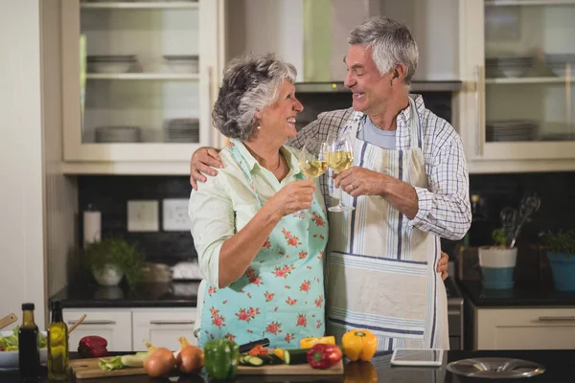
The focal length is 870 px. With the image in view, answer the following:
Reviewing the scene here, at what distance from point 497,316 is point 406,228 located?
1.29 m

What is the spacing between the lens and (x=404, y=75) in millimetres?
2637

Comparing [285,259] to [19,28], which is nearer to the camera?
[285,259]

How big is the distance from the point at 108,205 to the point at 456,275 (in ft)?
5.78

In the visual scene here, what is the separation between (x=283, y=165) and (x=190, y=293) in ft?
4.72

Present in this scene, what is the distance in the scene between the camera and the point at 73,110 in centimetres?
395

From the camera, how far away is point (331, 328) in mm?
2650

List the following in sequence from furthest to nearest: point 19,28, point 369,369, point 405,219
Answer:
point 19,28
point 405,219
point 369,369

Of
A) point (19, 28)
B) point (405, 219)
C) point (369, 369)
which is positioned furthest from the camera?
point (19, 28)

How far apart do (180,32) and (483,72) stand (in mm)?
1387

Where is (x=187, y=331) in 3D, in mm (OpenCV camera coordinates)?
(-432, 605, 3744)

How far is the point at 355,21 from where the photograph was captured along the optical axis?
395cm

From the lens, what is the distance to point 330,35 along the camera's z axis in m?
3.95

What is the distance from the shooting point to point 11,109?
11.8ft

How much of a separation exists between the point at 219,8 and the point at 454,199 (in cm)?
181

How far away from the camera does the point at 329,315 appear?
2.65 meters

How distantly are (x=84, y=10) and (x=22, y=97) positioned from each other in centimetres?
59

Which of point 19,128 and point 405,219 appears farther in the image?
point 19,128

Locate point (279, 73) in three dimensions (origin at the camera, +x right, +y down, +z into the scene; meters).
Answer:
(-0.02, -0.34, 2.48)

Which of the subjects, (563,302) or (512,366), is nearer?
(512,366)

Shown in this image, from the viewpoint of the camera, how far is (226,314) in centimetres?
242

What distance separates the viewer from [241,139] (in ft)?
8.34

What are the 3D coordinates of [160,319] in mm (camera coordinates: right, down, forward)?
(-543, 547, 3715)
